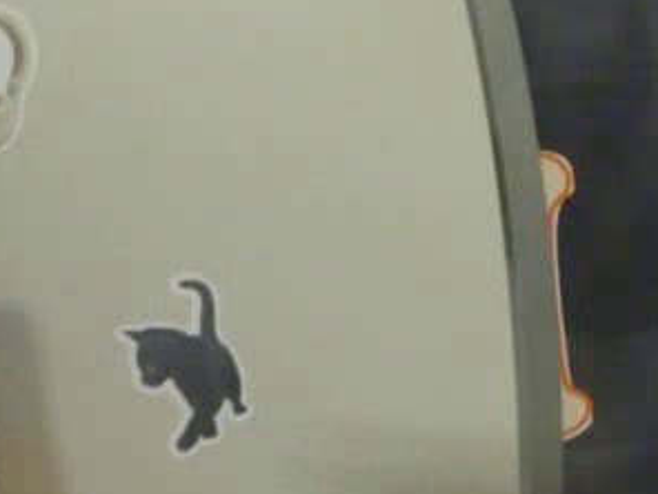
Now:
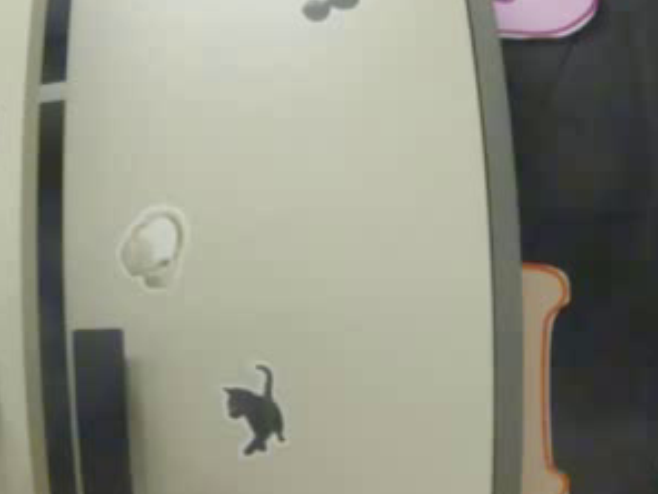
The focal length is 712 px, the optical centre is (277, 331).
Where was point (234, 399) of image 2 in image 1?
[154, 347]
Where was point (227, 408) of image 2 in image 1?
[146, 363]
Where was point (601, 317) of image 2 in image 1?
[612, 207]
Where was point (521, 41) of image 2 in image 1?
out of view
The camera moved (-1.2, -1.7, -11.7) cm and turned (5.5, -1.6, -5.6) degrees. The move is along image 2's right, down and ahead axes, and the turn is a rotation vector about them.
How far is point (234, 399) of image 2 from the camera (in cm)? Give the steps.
Same point in image 1: (154, 347)
Lens distortion: too large to triangulate
Depth ≈ 39.8 cm
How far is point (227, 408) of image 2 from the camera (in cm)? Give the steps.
Same point in image 1: (146, 363)
Lens distortion: too large to triangulate
Depth ≈ 39.8 cm
